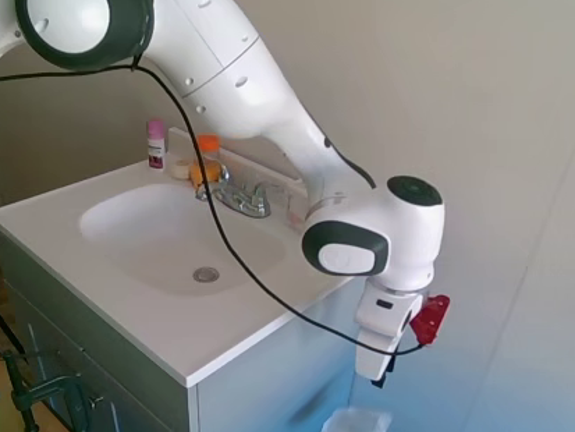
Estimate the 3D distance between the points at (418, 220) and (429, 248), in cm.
4.6
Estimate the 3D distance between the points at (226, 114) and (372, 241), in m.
0.227
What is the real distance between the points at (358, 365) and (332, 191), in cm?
23.5
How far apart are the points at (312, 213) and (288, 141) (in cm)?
10.2
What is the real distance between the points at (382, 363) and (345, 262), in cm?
14.7
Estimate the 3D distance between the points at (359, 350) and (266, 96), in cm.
34.7
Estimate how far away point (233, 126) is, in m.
0.582
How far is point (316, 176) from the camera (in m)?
0.743
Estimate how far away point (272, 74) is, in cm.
56.5
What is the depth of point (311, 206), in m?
0.708
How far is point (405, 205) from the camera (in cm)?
63.7
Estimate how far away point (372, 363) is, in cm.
72.0
